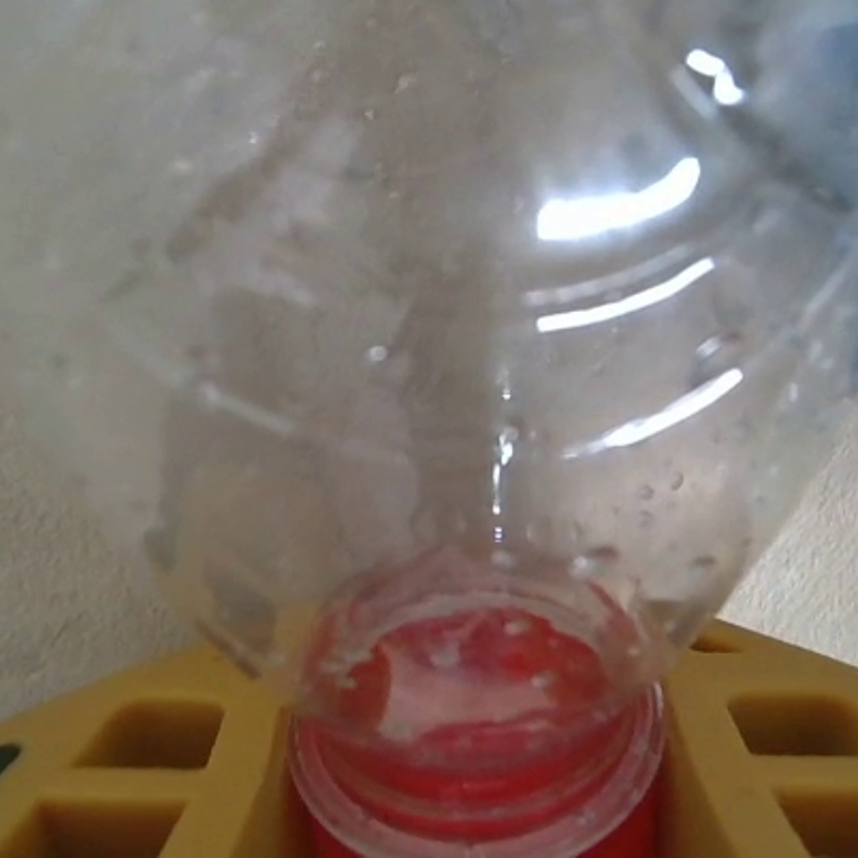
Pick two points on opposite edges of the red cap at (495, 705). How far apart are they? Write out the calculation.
Real size ≈ 3.0 cm
Opposite edges: (297, 705), (662, 705)
Size in the image = 662 − 297 = 365 px
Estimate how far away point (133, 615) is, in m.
0.088
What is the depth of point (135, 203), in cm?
8.1
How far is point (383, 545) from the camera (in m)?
0.092
